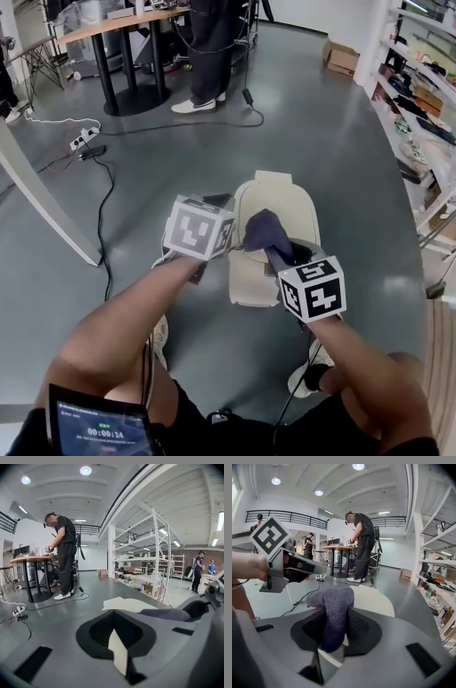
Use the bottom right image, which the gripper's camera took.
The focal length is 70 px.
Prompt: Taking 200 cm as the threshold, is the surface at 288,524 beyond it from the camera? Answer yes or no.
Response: Yes.

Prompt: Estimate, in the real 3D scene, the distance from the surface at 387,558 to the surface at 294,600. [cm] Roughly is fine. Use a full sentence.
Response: The surface at 387,558 and the surface at 294,600 sit about 597 cm from each other.

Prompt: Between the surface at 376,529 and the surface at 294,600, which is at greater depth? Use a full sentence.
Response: Of the surface at 376,529 and the surface at 294,600, the one farther from the camera is the surface at 376,529.

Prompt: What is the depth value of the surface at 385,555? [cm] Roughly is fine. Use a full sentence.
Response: The surface at 385,555 has a depth from the camera of 476 cm.

